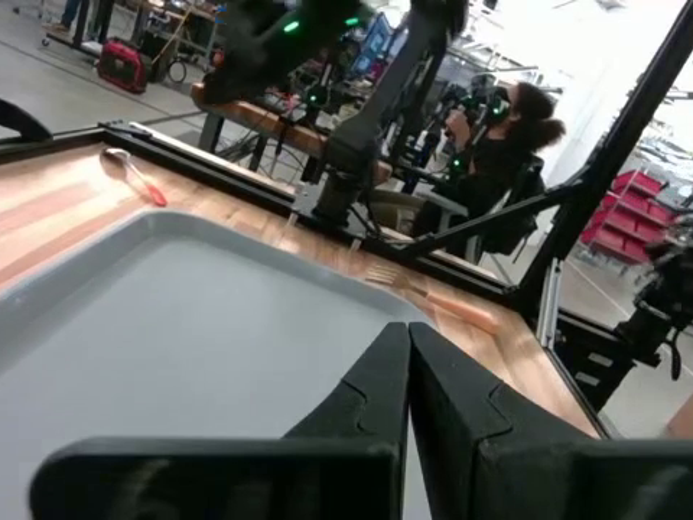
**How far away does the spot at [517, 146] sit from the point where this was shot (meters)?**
2.091

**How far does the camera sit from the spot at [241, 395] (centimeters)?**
35.4

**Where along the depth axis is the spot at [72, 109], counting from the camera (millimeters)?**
3597

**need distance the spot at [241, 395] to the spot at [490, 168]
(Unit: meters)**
1.979

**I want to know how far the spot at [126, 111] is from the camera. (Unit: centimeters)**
409.1

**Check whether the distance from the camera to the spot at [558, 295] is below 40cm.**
no

